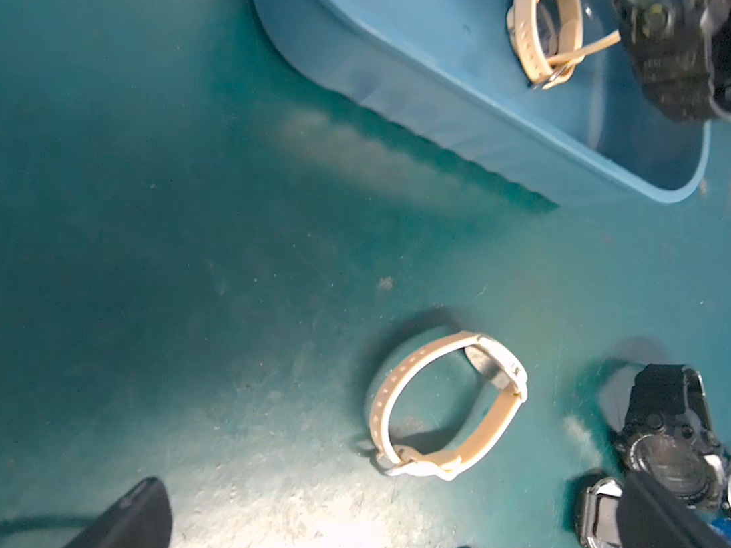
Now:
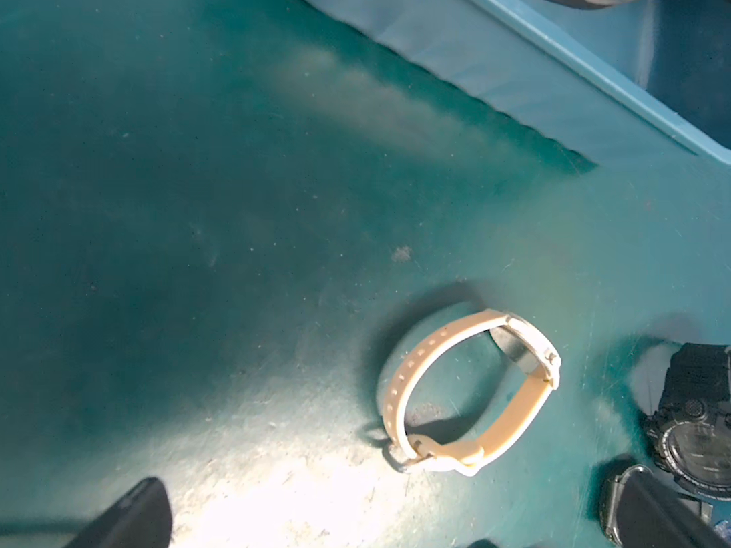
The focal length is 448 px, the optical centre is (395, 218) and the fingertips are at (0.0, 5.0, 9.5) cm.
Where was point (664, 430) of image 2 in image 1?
[630, 443]
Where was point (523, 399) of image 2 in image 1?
[496, 413]
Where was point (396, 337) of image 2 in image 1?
[382, 356]
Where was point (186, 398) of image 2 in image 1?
[198, 409]
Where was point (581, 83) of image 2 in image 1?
[529, 139]
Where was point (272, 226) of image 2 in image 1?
[272, 260]
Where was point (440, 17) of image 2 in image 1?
[411, 88]
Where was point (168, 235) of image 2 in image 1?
[185, 269]
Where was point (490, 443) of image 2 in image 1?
[467, 452]
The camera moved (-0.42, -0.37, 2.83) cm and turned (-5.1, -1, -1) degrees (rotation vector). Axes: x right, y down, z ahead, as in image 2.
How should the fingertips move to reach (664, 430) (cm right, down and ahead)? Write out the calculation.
Match in image 1: (630, 443)
Lens distortion: small
Corrected for the turn = (630, 443) rotated by (5.1, 1, 1) degrees = (627, 401)
Shift in x = 627 − 664 = -37 px
Pixels from centre = 627 − 395 = 232 px
Depth = (focal length × move right − pixels from centre × move ahead) ÷ shift = (448 × (-0.42) − 232 × 2.83) ÷ (-37) = (-188.16 − 656.56) ÷ (-37) = -844.72 ÷ (-37) = 22.8 cm
Right of the camera ≈ 13.7 cm
Down from the camera ≈ 10.0 cm
From the fingertips = (right, down, depth) − fingertips = (13.7, 10.0, 22.8) − (0.0, 5.0, 9.5) = (13.7, 5.0, 13.3) cm
Between the fingers? no
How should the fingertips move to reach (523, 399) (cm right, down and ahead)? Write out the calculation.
Match in image 1: (496, 413)
Lens distortion: small, but non-square pixels can throw off triangulation
Estimated depth ≈ 18.8 cm
Right of the camera ≈ 5.4 cm
Down from the camera ≈ 7.1 cm
From the fingertips = (right, down, depth) − fingertips = (5.4, 7.1, 18.8) − (0.0, 5.0, 9.5) = (5.4, 2.1, 9.3) cm
Between the fingers? no
